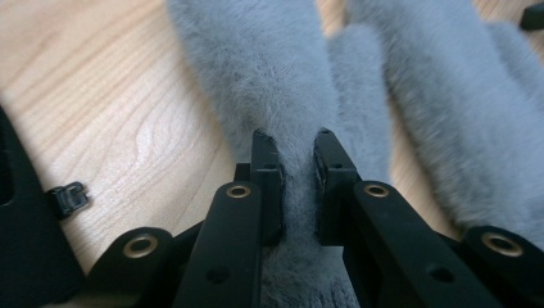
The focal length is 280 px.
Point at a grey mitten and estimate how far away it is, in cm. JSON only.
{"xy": [472, 118], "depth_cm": 13.6}
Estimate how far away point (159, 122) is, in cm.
13.7
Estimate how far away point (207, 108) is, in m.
0.144
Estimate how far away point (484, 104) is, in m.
0.137
